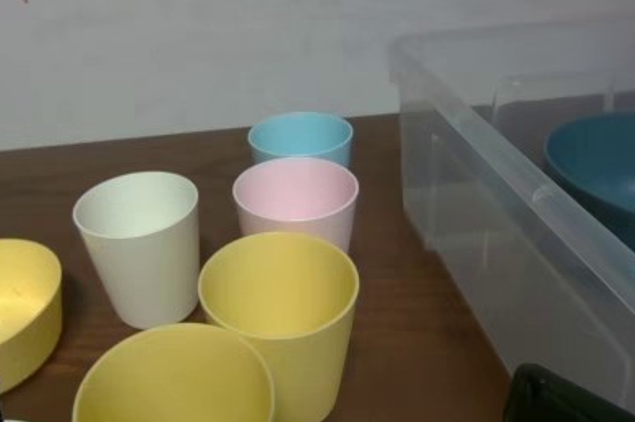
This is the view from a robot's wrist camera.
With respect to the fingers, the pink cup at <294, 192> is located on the right.
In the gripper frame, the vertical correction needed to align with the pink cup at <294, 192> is 2.9 inches down.
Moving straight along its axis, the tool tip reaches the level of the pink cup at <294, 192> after 10.0 inches.
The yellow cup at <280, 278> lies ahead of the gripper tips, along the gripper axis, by 6.9 inches.
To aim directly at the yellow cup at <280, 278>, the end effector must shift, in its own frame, down.
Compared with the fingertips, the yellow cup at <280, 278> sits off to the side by 0.8 inches to the right.
